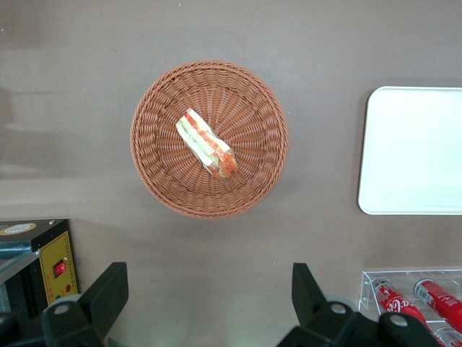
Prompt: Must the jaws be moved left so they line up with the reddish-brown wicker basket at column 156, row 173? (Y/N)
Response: Y.

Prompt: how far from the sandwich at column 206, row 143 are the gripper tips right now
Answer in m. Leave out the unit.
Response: 0.324

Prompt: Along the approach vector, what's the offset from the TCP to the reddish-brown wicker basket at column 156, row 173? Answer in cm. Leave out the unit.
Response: 39.6

